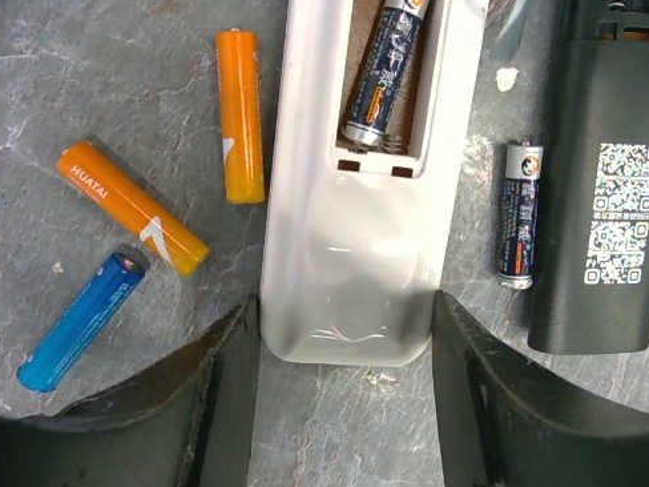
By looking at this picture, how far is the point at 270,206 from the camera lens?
137mm

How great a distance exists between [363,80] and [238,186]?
42 millimetres

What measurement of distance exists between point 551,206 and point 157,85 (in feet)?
0.369

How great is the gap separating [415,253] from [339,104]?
0.043 m

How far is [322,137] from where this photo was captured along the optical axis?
12.7cm

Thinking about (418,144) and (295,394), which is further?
(295,394)

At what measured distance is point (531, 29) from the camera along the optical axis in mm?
144

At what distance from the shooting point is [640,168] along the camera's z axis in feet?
0.460

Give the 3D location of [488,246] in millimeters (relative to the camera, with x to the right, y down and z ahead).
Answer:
(50, 1, 157)

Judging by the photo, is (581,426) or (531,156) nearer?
(581,426)

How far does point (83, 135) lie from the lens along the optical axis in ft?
0.458

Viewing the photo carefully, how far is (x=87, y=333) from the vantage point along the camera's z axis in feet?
0.472

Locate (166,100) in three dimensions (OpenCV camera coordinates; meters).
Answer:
(-0.041, -0.038, 0.140)

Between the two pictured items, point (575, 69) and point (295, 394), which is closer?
point (575, 69)

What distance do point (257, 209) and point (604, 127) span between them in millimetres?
98

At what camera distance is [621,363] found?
0.171 metres

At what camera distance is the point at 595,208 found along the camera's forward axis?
14.2 cm

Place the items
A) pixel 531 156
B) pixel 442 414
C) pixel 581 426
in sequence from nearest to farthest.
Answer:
pixel 581 426 < pixel 442 414 < pixel 531 156

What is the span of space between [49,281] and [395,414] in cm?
11.0

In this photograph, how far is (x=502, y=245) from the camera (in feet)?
0.500

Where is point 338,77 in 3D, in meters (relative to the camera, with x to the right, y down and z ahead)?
(0.003, -0.039, 0.124)

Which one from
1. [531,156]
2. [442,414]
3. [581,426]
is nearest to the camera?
[581,426]
